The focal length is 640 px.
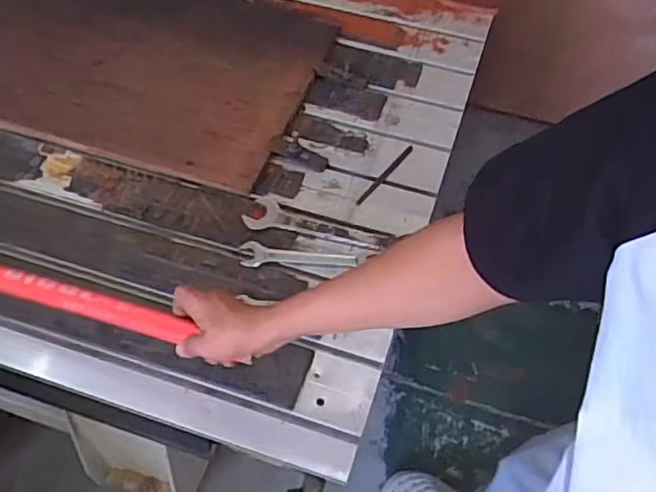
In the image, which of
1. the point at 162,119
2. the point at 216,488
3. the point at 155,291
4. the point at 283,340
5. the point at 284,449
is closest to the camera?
the point at 283,340

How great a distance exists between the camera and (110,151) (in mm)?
1009

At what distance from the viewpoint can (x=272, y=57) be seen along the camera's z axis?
3.722 feet

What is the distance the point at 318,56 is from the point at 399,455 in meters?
0.91

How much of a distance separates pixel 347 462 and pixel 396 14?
35.04 inches

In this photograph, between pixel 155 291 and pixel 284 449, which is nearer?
pixel 284 449

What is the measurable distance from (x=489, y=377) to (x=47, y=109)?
3.840ft

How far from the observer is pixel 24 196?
96.4 centimetres

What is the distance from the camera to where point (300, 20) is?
48.21 inches

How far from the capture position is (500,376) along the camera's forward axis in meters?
1.61

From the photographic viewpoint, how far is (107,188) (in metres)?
0.98

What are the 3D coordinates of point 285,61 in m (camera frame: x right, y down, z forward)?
(-0.076, -0.331, 1.145)

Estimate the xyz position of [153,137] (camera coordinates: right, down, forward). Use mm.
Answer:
(-276, -173, 1017)

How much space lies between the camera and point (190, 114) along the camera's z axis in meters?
1.04

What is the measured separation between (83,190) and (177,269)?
0.721ft

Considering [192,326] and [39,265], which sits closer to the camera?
[192,326]

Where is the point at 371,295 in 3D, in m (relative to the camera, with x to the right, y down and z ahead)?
(0.040, 0.046, 0.592)

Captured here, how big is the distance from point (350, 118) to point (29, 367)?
615 mm

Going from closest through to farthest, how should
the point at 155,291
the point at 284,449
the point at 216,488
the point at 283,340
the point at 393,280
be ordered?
the point at 393,280
the point at 283,340
the point at 284,449
the point at 155,291
the point at 216,488

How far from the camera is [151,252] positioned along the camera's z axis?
896 millimetres

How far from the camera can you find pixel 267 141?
1030mm

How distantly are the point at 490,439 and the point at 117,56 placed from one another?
1163 mm

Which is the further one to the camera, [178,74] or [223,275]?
[178,74]
